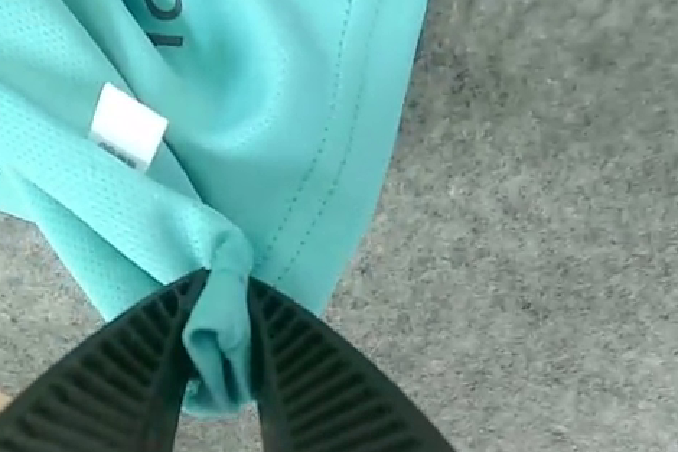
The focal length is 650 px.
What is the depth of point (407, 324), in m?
0.216
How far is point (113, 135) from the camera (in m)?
0.145
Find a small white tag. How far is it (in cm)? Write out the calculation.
Position in the image: (129, 127)
Endpoints: (96, 109), (158, 148)
Size in pixels = sqrt((158 - 96)^2 + (148 - 109)^2) = 73 px
Real size: about 1.6 cm
Depth = focal length * real size / size in pixels = 650 * 1.6 / 73 = 14.2 cm
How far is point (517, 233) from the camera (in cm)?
20.2
